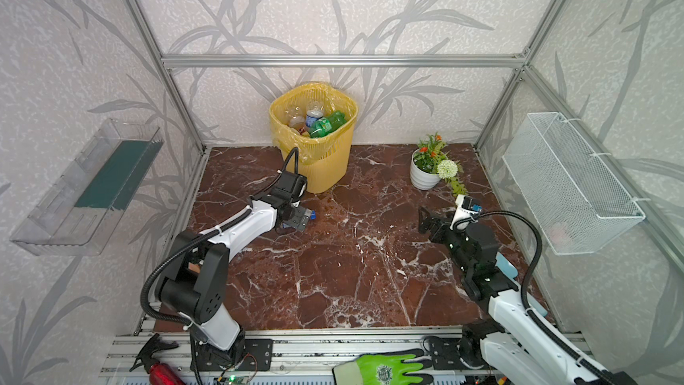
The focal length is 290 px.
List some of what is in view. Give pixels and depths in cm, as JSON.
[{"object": "artificial green flowering plant", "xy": [431, 157], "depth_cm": 99.1}, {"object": "white flower pot", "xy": [424, 180], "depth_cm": 102.9}]
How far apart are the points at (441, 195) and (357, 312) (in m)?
0.525
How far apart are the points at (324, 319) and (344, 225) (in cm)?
30.1
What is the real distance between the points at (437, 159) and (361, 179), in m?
0.287
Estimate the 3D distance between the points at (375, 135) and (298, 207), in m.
0.550
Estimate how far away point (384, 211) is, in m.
1.037
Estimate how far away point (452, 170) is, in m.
0.947
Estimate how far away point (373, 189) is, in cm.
109.3
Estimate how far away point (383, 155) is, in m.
1.204
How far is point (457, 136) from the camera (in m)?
1.246
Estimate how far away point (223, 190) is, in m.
1.094
